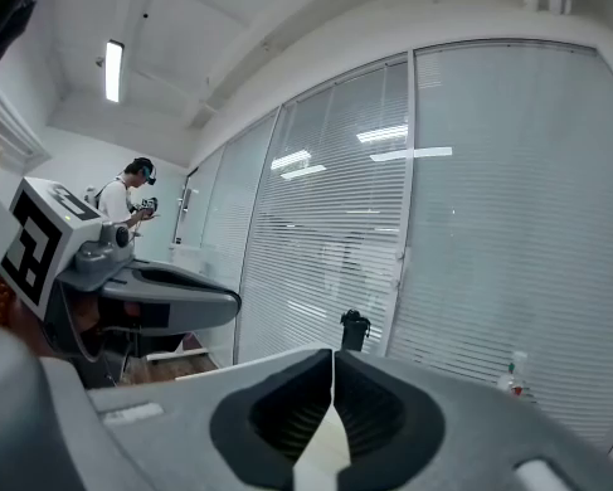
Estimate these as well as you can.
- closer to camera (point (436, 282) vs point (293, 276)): Point (436, 282).
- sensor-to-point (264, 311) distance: 1.148 m.
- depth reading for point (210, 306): 0.137 m.
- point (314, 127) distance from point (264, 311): 1.222 m.
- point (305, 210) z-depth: 1.054 m.
